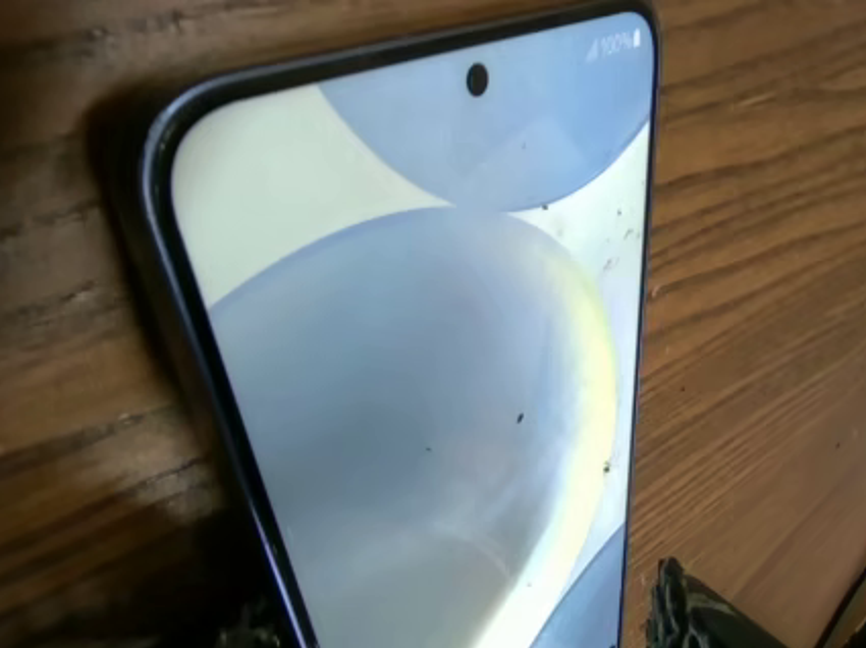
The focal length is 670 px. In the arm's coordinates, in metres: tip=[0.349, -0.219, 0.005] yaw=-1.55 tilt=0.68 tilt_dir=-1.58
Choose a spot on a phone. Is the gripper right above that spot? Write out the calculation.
Phone: pixel (384, 194)
Going straight down, the gripper lands at: (435, 571)
Gap right in the image ~ -0.005 m
Gap up in the image ~ 0.058 m
Image right, in the arm's axes = (cos(yaw), sin(yaw)) = (cos(-1.55), sin(-1.55)) = (0.021, -1.000)
Image up, in the arm's axes = (-sin(yaw), cos(yaw)) = (1.000, 0.021)
Move = gap right * image right + gap up * image up = -0.005 * (0.021, -1.000) + 0.058 * (1.000, 0.021) = (0.058, 0.006) m
Target = tip + move = (0.349, -0.219) + (0.058, 0.006) = (0.407, -0.213) m
Length of the move = sqrt(0.058**2 + 0.006**2) = 0.058 m
Lined up (within 0.02 m)? 0.058 >= 0.02, so no
